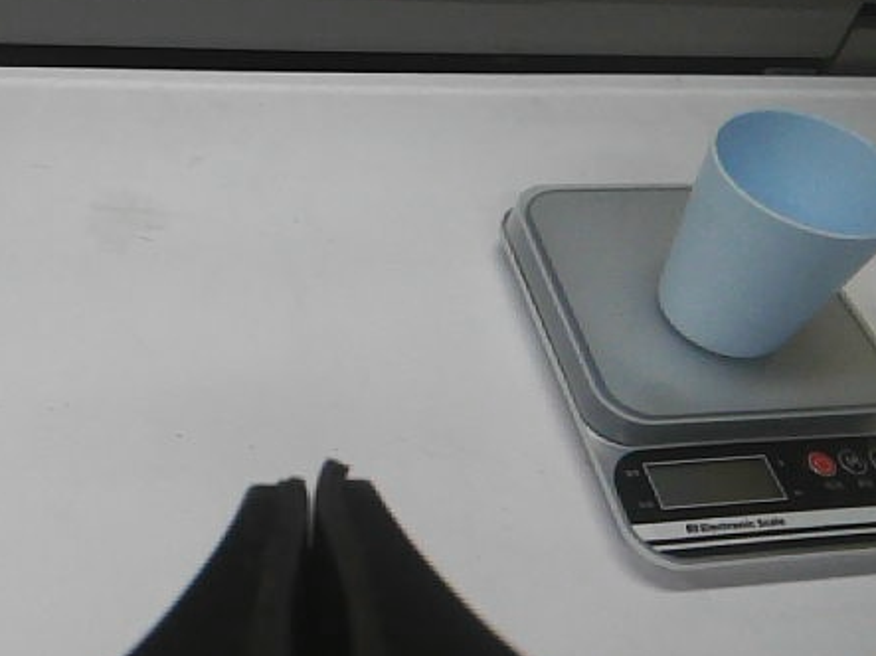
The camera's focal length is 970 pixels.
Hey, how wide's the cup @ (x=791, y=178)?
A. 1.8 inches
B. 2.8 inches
B.

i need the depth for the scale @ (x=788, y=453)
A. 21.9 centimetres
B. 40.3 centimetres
B.

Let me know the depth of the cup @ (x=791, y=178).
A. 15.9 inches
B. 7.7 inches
A.

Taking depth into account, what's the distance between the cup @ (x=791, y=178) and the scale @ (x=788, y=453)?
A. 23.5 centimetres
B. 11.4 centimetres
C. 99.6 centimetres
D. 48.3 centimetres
B.

